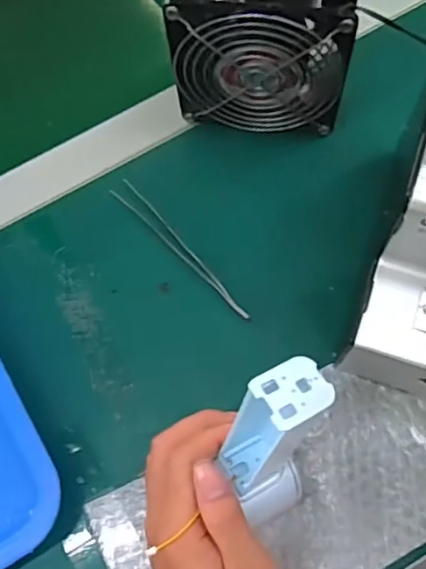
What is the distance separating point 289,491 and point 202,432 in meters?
0.064

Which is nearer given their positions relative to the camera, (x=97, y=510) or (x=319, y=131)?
(x=97, y=510)

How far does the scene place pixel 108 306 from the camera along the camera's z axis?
410 mm

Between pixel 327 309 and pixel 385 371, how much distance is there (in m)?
0.058

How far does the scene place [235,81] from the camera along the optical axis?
40.1 centimetres

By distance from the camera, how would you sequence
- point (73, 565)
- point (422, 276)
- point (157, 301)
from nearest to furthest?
1. point (422, 276)
2. point (73, 565)
3. point (157, 301)

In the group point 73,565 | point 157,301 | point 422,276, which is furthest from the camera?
point 157,301

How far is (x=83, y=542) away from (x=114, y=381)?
0.106 meters

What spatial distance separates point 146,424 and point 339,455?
0.130m

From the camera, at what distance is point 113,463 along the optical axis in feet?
1.234

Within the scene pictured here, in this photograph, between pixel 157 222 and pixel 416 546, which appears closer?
pixel 416 546

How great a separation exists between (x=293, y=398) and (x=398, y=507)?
0.557 feet

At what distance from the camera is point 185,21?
358mm

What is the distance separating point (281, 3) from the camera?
347 millimetres

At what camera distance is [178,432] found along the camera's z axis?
1.031 feet

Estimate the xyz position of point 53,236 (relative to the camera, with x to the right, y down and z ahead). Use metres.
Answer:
(-0.120, -0.036, 0.432)

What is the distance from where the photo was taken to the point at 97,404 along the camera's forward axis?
0.389 metres

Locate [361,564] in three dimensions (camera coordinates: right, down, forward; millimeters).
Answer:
(91, 170, 335)

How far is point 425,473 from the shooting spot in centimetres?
35.7

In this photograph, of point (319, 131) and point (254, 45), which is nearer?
point (254, 45)

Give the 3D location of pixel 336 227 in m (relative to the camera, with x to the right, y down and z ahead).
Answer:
(0.092, -0.042, 0.422)

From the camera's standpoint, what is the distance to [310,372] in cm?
24.3

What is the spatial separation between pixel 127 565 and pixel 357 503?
151 mm
